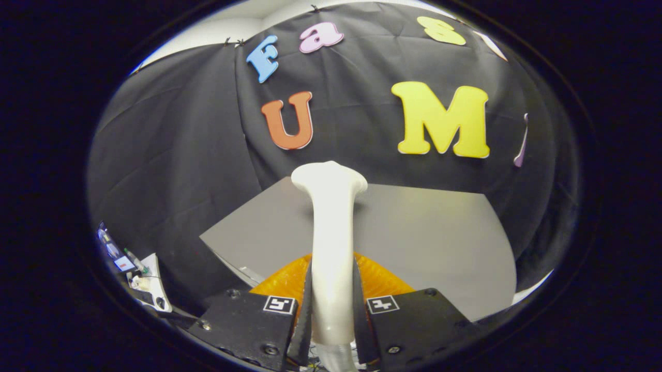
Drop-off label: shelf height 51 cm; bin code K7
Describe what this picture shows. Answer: A fisheye view shows a gripper holding a smooth white object with a flared end over a grey surface, with colourful letters on a black curtain behind it.
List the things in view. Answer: Gripper, white object, grey surface, black curtain, colourful letters
Could you estimate how far the grey tabletop at (x=430, y=237) is from the camera? Answer: 20.7 cm.
Kindly provide the distance between the point at (x=380, y=281) and the grey tabletop at (x=430, y=237). Answer: 15.9 cm.
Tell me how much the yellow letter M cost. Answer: Can't tell from a photo.
Depth of the surface at (x=270, y=292) from the viewer? Answer: 7.5 cm.
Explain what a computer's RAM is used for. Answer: RAM temporarily holds the data and programs a computer is actively using.
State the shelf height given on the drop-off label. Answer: The shelf height is 51 cm.
